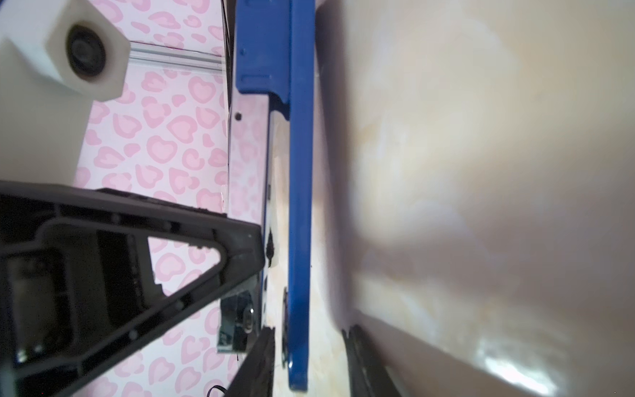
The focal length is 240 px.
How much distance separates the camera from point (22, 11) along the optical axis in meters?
0.08

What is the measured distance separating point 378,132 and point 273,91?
0.04m

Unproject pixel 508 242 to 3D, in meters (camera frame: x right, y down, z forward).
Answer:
(0.036, 0.008, 0.046)

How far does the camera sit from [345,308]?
4.10 inches

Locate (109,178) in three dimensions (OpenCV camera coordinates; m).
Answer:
(-0.529, -0.047, 0.596)

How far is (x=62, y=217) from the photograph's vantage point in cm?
7.5

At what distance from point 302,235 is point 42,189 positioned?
8.3cm

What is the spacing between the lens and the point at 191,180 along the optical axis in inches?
26.49

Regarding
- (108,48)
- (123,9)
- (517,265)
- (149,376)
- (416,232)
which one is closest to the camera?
(517,265)

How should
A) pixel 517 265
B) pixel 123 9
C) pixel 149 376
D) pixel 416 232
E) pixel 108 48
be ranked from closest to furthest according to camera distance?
1. pixel 517 265
2. pixel 416 232
3. pixel 108 48
4. pixel 123 9
5. pixel 149 376

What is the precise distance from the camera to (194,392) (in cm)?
64.8

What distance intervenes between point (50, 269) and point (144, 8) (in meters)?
0.66

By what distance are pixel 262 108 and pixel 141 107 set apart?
728 millimetres

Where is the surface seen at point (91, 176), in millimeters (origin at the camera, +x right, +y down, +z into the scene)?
(-562, -50, 582)

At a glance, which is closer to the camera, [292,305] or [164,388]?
[292,305]

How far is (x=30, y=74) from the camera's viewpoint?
84 millimetres

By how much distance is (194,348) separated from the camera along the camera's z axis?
0.65 meters

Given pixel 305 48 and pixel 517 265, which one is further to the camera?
pixel 305 48

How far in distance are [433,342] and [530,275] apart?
3.0 cm

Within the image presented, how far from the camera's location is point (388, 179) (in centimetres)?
7.5

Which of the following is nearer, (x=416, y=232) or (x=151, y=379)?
(x=416, y=232)

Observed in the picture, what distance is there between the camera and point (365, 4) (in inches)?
3.12
